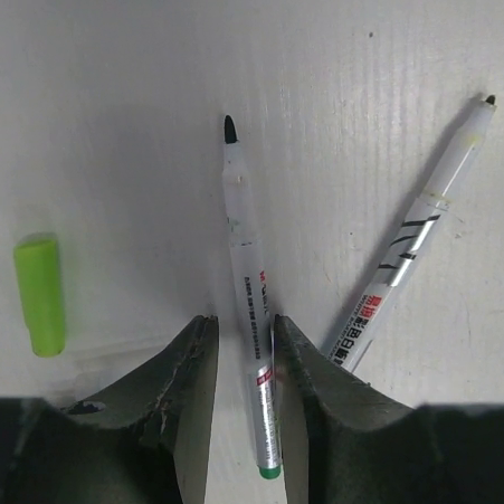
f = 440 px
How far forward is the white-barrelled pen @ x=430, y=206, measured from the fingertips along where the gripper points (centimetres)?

1.3

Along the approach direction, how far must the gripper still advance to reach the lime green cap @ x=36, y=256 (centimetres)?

0.7

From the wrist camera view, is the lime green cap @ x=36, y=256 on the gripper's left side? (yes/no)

yes

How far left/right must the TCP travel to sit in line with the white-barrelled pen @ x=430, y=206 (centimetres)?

right by 5.3

